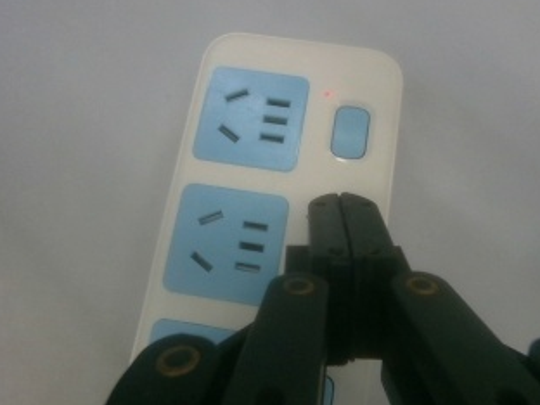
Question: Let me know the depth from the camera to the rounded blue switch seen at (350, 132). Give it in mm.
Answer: The rounded blue switch seen at (350, 132) sits about 126 mm away.

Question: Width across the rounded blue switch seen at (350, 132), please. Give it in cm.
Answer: I'd estimate 1.2 cm.

